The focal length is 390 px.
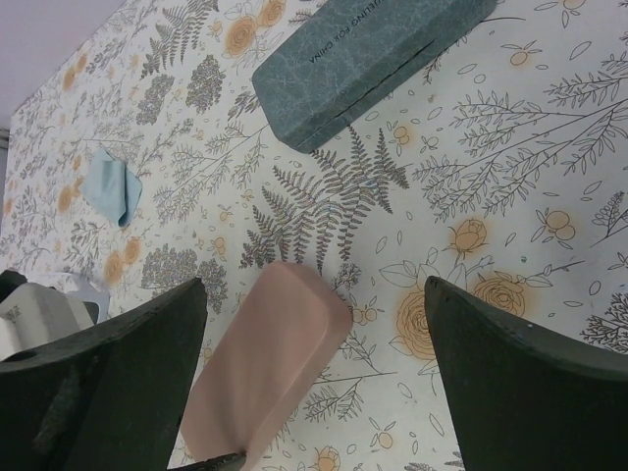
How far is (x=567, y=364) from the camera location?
6.7 centimetres

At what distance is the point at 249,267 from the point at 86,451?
0.244m

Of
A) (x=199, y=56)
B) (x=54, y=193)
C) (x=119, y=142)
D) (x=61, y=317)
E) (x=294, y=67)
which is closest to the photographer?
(x=61, y=317)

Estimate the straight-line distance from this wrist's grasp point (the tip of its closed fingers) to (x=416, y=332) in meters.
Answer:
0.109

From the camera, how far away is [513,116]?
0.217 m

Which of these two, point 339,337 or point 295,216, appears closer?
point 339,337

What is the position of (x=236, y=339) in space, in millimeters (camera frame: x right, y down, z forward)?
(-58, 71, 273)

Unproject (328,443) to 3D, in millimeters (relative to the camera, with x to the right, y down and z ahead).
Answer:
(7, 135, 254)

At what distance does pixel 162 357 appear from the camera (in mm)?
107

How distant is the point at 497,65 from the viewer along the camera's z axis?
22.6cm

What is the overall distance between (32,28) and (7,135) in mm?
305

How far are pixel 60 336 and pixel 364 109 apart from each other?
222 millimetres

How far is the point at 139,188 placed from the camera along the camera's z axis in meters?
0.428

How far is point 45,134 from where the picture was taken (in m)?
0.615

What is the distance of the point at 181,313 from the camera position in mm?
121

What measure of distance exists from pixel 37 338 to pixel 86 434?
0.243ft

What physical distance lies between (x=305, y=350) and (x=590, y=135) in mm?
197

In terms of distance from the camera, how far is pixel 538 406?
7.3cm

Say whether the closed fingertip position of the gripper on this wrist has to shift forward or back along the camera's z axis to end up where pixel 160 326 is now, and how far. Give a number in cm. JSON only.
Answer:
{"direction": "back", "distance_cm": 4.3}

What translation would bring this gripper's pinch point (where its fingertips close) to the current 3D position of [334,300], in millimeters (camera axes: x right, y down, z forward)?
(12, 20, 100)

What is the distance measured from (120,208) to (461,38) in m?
0.383

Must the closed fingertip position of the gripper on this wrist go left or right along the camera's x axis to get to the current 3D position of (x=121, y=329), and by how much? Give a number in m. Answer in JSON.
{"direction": "left", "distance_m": 0.046}

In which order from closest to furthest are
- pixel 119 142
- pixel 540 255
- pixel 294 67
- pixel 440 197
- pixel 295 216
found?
pixel 540 255 → pixel 440 197 → pixel 294 67 → pixel 295 216 → pixel 119 142

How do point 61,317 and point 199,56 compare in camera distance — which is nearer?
point 61,317

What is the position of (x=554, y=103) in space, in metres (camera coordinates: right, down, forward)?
(0.128, -0.074, 0.206)

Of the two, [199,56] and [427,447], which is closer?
[427,447]

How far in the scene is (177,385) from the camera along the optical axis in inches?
4.62
